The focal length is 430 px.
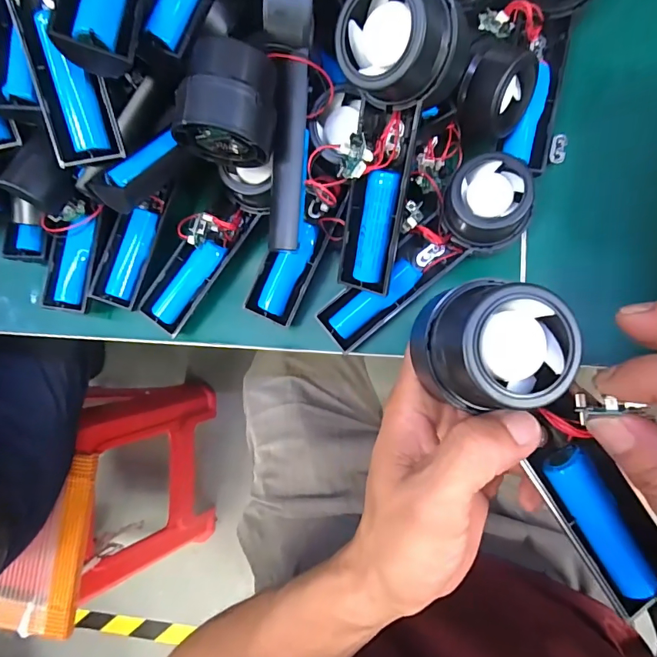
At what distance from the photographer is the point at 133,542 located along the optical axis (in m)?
0.740

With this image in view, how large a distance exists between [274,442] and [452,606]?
0.243m

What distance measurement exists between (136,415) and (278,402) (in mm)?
448

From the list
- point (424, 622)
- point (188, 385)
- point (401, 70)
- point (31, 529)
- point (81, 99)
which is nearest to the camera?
point (401, 70)

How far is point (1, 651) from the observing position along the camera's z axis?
0.909 metres

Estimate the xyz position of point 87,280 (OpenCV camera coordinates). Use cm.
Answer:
(-17.9, -3.6, 32.0)

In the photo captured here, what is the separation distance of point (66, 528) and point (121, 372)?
51.9 centimetres

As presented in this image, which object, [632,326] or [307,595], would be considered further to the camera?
[307,595]

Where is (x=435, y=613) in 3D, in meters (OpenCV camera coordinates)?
(0.073, 0.196, 0.296)

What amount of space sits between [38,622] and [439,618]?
1.817 feet

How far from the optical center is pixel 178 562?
1.023m

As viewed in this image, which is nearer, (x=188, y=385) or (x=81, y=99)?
(x=81, y=99)

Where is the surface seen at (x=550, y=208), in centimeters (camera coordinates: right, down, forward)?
(15.7, -8.5, 30.4)

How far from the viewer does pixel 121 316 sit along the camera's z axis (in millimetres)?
338

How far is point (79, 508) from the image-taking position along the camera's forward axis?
0.573 m

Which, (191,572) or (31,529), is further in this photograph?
(191,572)

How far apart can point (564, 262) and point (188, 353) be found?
90.6 centimetres

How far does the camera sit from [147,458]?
114.1 cm

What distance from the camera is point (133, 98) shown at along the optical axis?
0.857 ft

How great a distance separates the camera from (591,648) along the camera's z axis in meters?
0.301

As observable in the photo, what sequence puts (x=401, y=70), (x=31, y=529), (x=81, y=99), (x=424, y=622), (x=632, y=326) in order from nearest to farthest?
(x=632, y=326)
(x=401, y=70)
(x=81, y=99)
(x=424, y=622)
(x=31, y=529)

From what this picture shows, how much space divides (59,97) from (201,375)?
0.892m

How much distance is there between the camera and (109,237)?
12.52 inches
